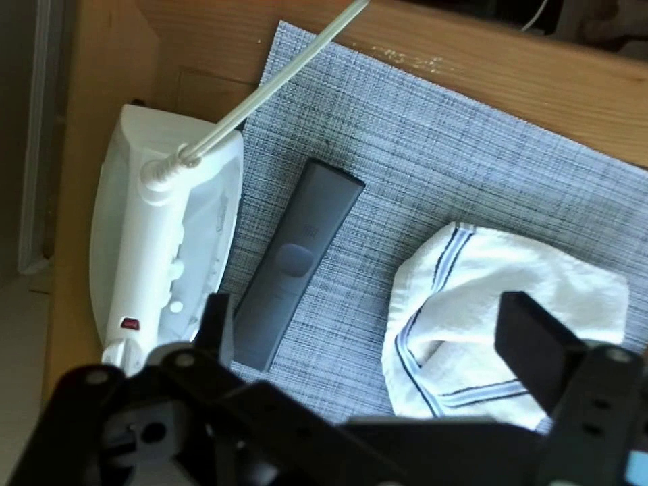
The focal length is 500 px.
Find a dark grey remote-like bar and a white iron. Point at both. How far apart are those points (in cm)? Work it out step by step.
Dark grey remote-like bar: at (297, 264), depth ≈ 42.1 cm
White iron: at (141, 243), depth ≈ 30.1 cm
Difference across the image ≈ 10.2 cm
Depth difference = 42.1 − 30.1 = 12.0 cm
Straight-line distance = √(difference across the image² + depth difference²) = √(10.2² + 12.0²) = 15.7 cm
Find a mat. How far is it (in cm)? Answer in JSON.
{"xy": [364, 115], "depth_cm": 41.5}
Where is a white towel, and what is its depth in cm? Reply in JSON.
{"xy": [553, 271], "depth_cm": 43.8}
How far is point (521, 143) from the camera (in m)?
0.431
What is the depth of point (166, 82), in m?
0.399
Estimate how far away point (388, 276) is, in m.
0.455
